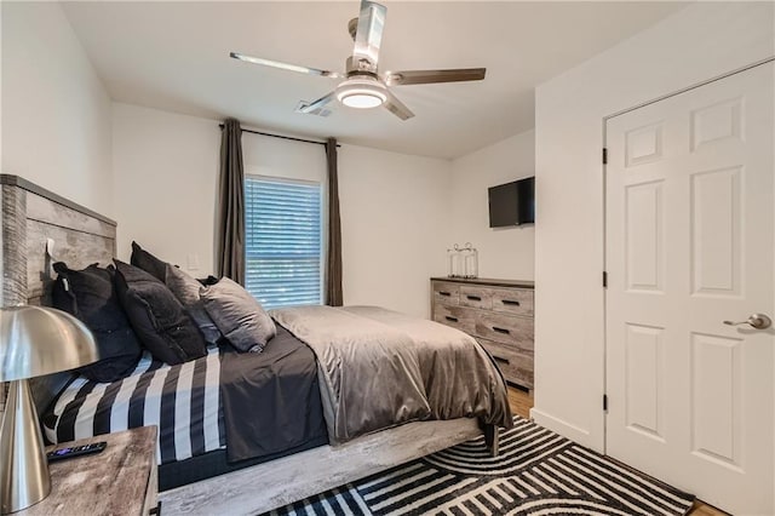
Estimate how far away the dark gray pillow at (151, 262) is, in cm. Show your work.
Opposite edges: (132, 241), (164, 283)
Actual size across the line of sight ~ 34.7 cm
Size in the image = sqrt((164 - 132)**2 + (283 - 241)**2) = 53 px
Focal length ~ 350 px
Depth = focal length * actual size / size in the image = 350 * 34.7 / 53 = 229.2 cm
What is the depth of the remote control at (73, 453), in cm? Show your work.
Opposite edges: (47, 457), (107, 445)
Actual size across the line of sight ~ 17.8 cm
Size in the image = sqrt((107 - 47)**2 + (457 - 445)**2) = 61 px
Depth = focal length * actual size / size in the image = 350 * 17.8 / 61 = 102.1 cm
